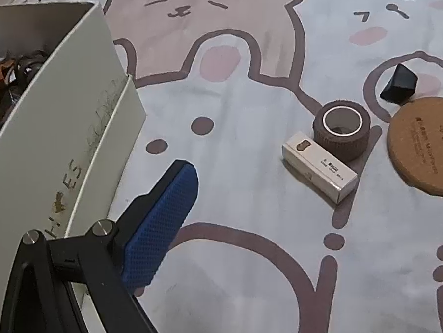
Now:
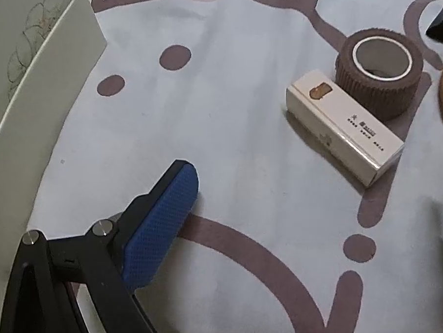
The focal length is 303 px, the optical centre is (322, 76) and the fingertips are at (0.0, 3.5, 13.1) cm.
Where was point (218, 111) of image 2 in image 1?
[237, 162]
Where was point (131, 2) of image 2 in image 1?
[160, 82]
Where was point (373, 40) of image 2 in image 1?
[337, 108]
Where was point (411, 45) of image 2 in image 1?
[362, 110]
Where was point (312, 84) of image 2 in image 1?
[298, 141]
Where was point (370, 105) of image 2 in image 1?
[335, 152]
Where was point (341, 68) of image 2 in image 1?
[315, 129]
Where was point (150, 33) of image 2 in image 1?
[179, 106]
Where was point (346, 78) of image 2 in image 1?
[319, 136]
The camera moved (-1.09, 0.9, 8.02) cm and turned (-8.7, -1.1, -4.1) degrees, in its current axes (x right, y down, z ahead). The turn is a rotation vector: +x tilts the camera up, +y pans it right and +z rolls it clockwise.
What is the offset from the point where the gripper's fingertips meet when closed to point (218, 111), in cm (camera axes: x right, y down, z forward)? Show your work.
Match in image 1: (237, 162)
Lens distortion: too large to triangulate
Depth: about 14.4 cm
Right of the camera: about -5.2 cm
Down from the camera: about 1.7 cm
Offset = (right, down, depth) - fingertips = (-5.2, 1.7, 14.4) - (0.0, 3.5, 13.1) = (-5.2, -1.8, 1.3) cm
Would closing now pinch that exact spot? no
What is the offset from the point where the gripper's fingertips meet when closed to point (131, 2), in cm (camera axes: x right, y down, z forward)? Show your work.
Match in image 1: (160, 82)
Lens distortion: too large to triangulate
Depth: about 19.1 cm
Right of the camera: about -14.4 cm
Down from the camera: about -5.6 cm
Offset = (right, down, depth) - fingertips = (-14.4, -5.6, 19.1) - (0.0, 3.5, 13.1) = (-14.4, -9.1, 6.0) cm
Would closing now pinch that exact spot? no
